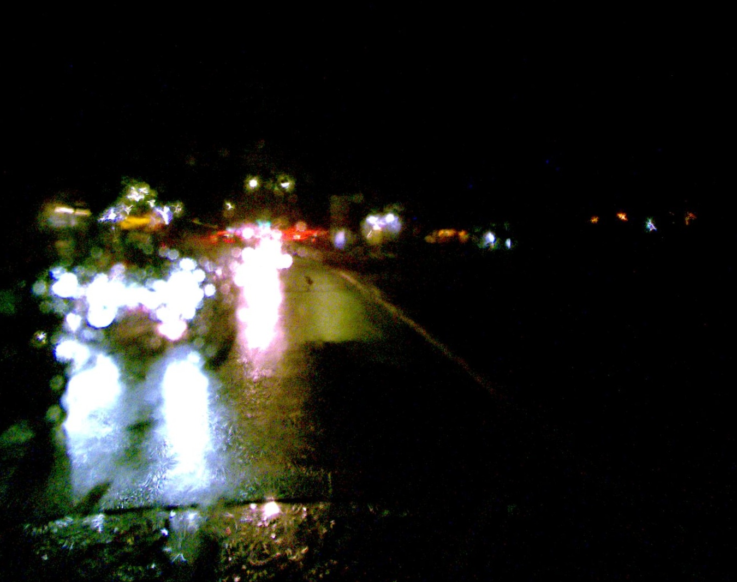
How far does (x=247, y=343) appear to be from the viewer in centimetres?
853

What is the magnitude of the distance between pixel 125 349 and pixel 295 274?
17.2 meters

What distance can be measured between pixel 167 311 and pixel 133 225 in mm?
11279

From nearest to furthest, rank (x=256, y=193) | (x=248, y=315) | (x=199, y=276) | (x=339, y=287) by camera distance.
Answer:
1. (x=199, y=276)
2. (x=248, y=315)
3. (x=339, y=287)
4. (x=256, y=193)

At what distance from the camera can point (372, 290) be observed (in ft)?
50.4

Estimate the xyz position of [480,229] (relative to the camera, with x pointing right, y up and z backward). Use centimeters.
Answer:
(1409, 787, -6444)

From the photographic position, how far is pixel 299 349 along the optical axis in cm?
807

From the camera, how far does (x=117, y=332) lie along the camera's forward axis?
27.6ft

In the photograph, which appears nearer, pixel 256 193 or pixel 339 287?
pixel 339 287

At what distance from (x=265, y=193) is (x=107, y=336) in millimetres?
71207

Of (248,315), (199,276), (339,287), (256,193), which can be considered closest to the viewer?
(199,276)

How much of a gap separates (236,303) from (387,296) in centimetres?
430

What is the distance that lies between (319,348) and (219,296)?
492cm

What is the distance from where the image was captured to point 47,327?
432 cm

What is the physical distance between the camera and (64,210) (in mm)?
20615

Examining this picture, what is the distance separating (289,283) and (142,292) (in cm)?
1154

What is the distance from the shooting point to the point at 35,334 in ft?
13.6

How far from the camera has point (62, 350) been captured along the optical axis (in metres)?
4.40

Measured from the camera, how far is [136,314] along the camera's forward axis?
27.7 ft

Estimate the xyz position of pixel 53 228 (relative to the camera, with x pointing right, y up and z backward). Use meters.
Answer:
(-13.99, 2.74, -20.78)

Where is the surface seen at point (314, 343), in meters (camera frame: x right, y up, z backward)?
(-0.94, -0.88, -8.46)
